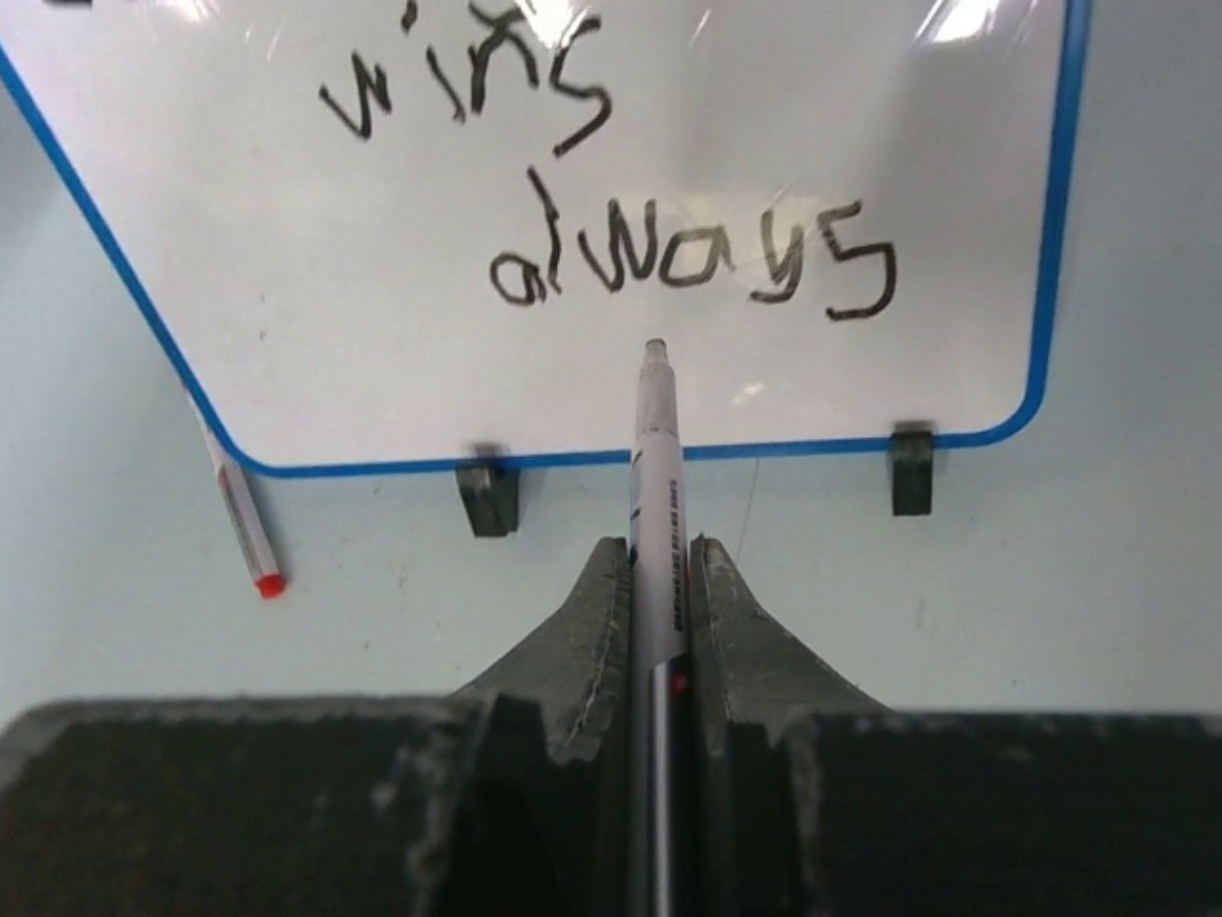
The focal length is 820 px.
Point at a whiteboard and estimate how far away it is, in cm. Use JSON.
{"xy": [422, 195], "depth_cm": 24.5}
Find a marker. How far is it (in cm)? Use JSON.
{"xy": [231, 482], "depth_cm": 34.1}
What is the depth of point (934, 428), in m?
0.268
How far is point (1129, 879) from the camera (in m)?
0.030
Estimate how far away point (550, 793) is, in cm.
5.0
